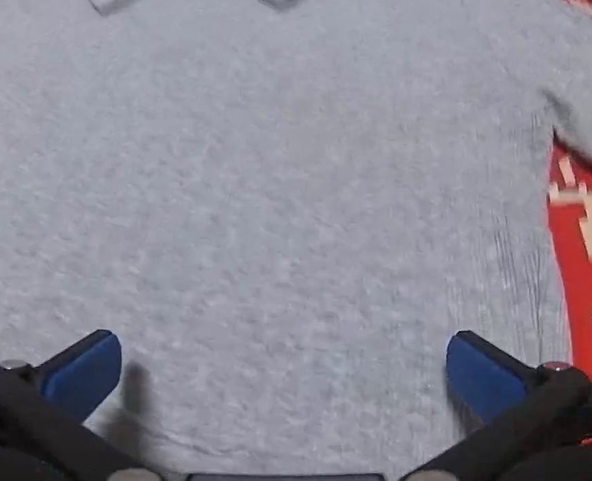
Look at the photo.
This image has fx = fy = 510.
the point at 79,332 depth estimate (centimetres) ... 17.5
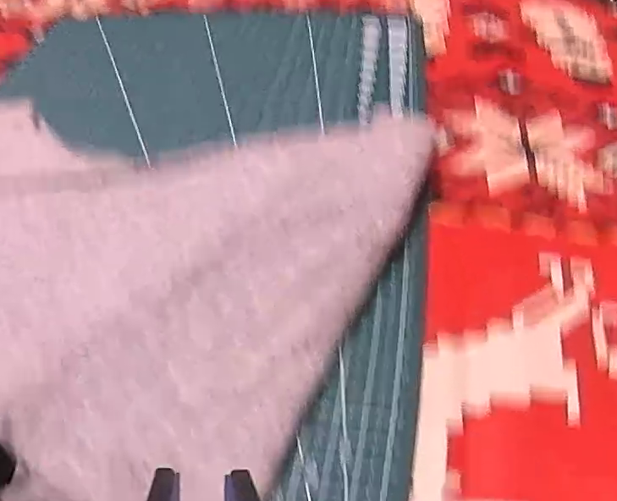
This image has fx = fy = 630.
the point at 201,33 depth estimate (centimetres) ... 44.6
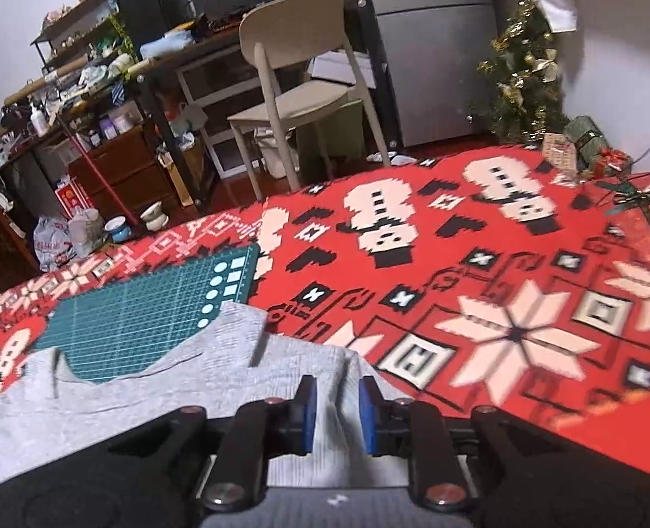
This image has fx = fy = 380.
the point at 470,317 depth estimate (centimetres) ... 22.1
